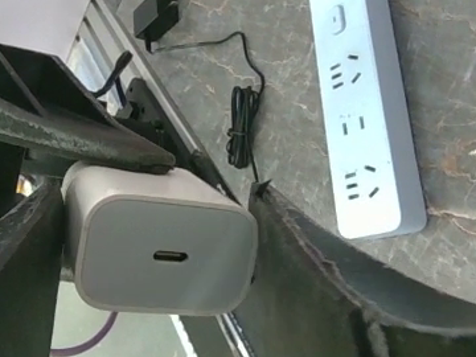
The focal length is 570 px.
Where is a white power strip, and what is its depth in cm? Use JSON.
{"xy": [374, 172], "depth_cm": 32.1}
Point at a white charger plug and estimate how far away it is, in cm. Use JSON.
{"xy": [160, 249], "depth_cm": 12.8}
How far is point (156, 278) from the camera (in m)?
0.130
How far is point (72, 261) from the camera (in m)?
0.131
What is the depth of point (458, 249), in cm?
30.1
